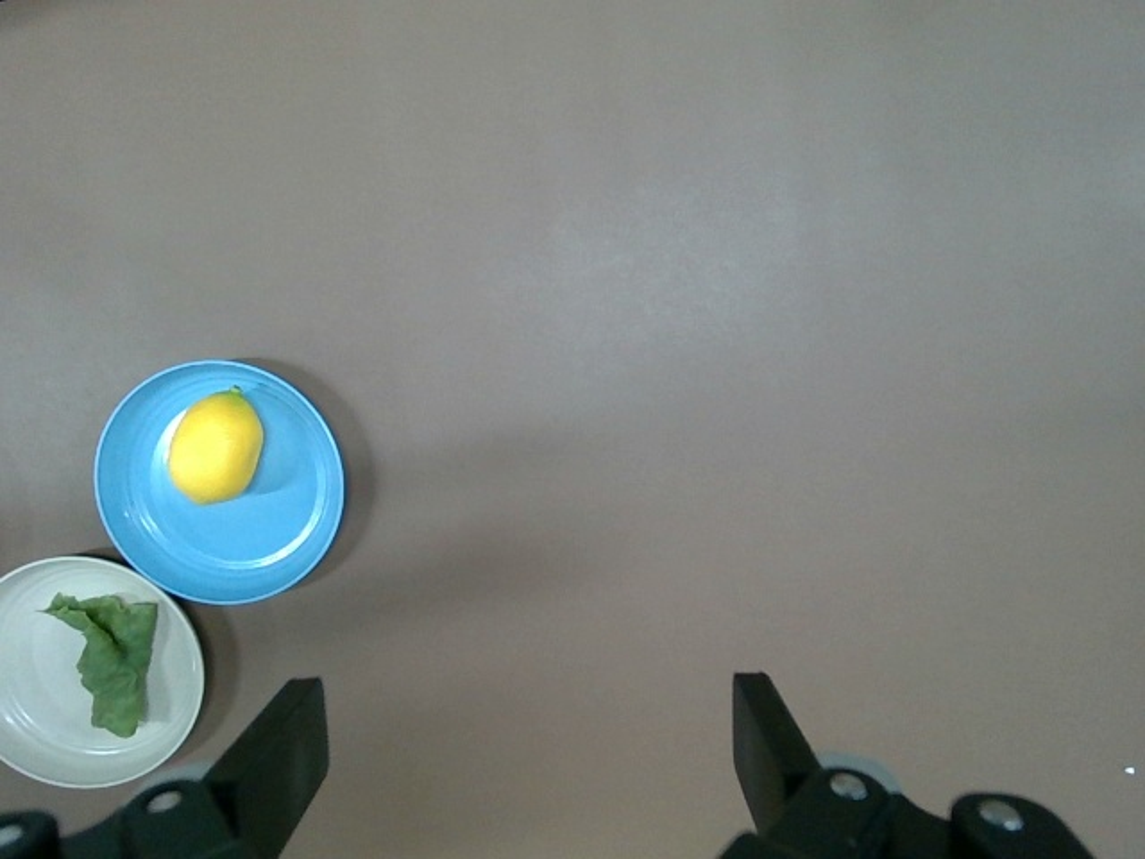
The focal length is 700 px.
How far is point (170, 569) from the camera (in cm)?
54.8
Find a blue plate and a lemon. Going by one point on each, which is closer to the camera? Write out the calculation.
Blue plate: pixel (240, 550), depth ≈ 55.9 cm
Lemon: pixel (217, 442), depth ≈ 50.3 cm
Compare the depths: 50.3 < 55.9
Closer to the camera: lemon
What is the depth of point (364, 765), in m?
0.588
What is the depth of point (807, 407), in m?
0.566
